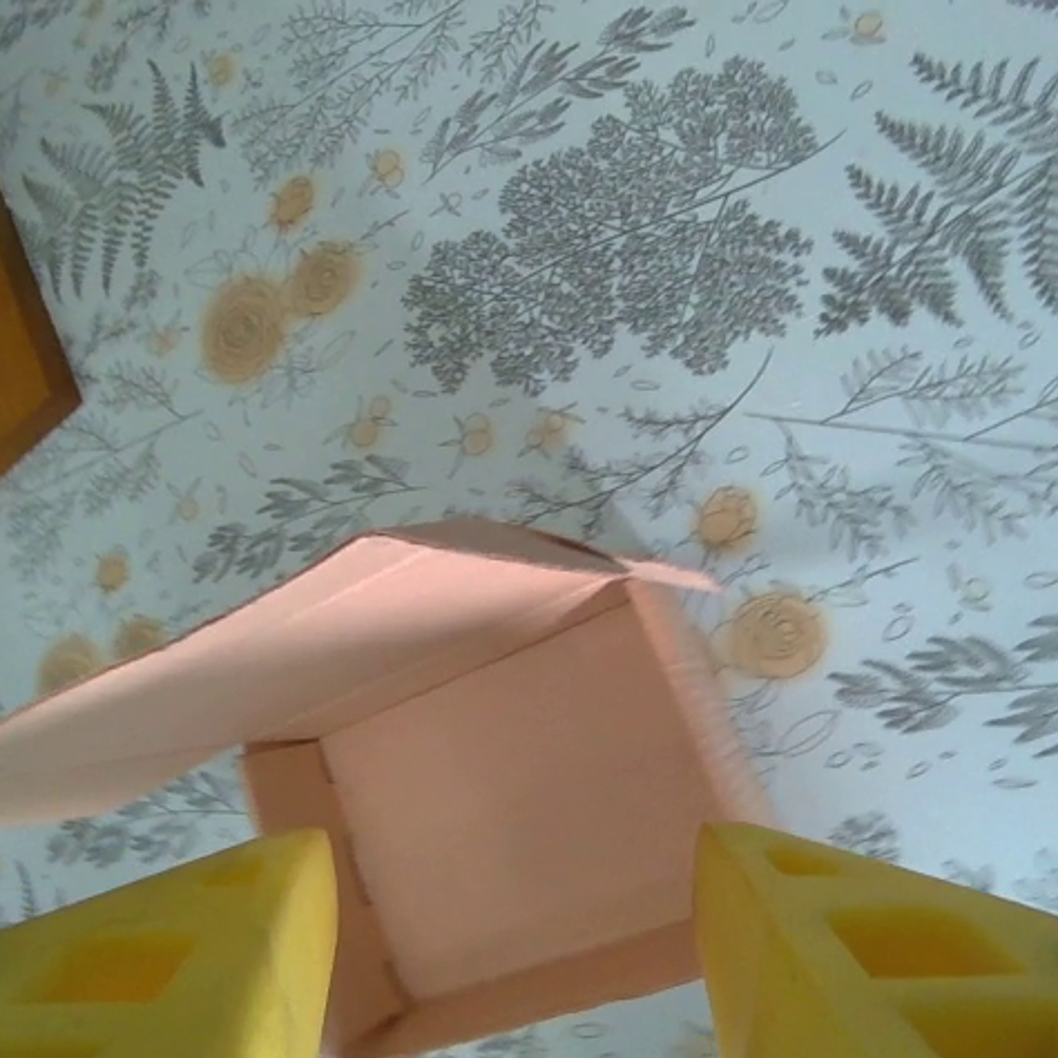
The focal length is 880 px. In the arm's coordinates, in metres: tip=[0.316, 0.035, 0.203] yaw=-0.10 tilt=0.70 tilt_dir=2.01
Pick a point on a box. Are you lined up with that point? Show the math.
Box: at (498, 782)
Spot straight below the gripper: (760, 732)
Offset right in the picture ≈ -0.087 m
Offset up in the picture ≈ -0.017 m
Picture right, in the arm's axes = (cos(yaw), sin(yaw)) = (cos(-0.10), sin(-0.10)) = (0.995, -0.100)
Picture up, in the arm's axes = (-sin(yaw), cos(yaw)) = (0.100, 0.995)
Move = offset right * picture right + offset up * picture up = -0.087 * (0.995, -0.100) + (-0.017) * (0.100, 0.995) = (-0.088, -0.008) m
Goal = tip + move = (0.316, 0.035) + (-0.088, -0.008) = (0.228, 0.027) m
Distance to move = sqrt((-0.088)^2 + (-0.008)^2) = 0.088 m
Lined up (within 0.02 m)? 0.088 >= 0.02, so no
